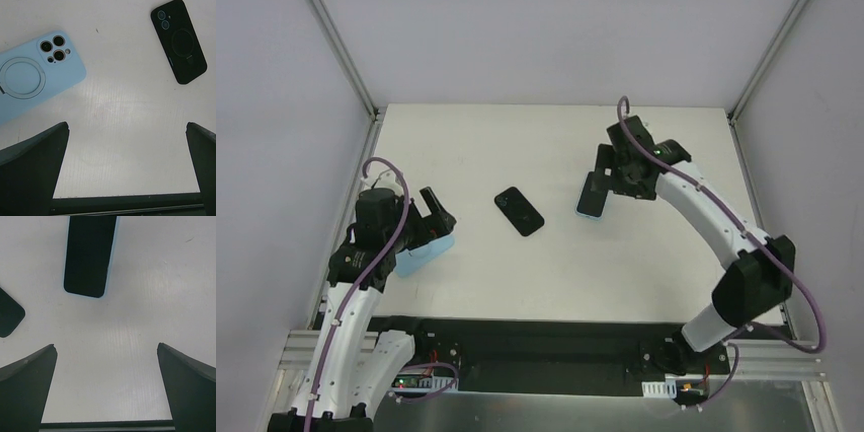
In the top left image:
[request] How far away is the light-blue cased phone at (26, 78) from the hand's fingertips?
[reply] About 18.6 centimeters
